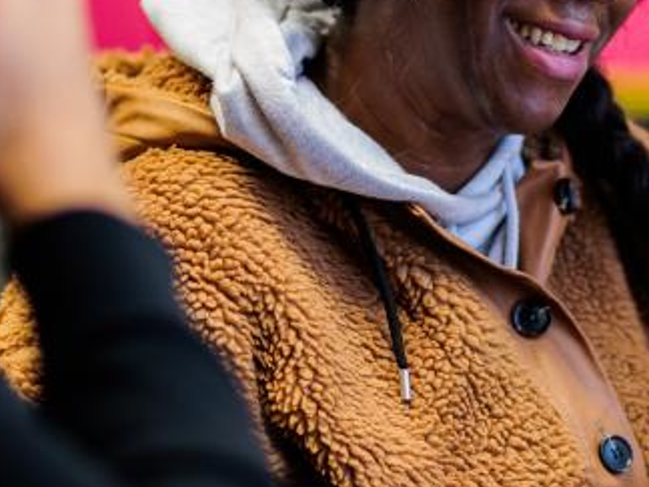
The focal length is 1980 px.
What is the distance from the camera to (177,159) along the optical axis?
1.49 meters

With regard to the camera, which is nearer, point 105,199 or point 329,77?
point 105,199

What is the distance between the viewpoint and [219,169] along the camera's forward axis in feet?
4.85

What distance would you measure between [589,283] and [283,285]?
0.34m

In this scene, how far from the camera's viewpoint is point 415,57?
1.57m

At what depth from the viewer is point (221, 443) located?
2.57ft

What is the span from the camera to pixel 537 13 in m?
1.53

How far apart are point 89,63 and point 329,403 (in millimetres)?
527

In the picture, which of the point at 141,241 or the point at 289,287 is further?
the point at 289,287

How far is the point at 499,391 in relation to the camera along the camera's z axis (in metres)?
1.48

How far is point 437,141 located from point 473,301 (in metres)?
0.15

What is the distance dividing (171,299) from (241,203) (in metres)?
0.63

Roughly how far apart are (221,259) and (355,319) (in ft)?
0.38

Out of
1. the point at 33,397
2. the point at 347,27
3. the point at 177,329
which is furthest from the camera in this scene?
the point at 347,27

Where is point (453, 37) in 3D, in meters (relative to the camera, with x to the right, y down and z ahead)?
(0.10, -0.16, 1.55)

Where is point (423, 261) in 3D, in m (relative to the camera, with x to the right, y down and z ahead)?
(0.08, 0.01, 1.51)

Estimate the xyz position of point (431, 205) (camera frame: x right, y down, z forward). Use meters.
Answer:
(0.08, -0.03, 1.52)

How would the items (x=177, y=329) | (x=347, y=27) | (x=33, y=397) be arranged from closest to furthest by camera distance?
(x=177, y=329)
(x=33, y=397)
(x=347, y=27)

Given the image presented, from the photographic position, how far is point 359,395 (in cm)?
141

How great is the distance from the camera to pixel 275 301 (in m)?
1.41

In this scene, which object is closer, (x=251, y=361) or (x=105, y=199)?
(x=105, y=199)

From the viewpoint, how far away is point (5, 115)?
86 centimetres

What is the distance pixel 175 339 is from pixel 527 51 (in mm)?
787
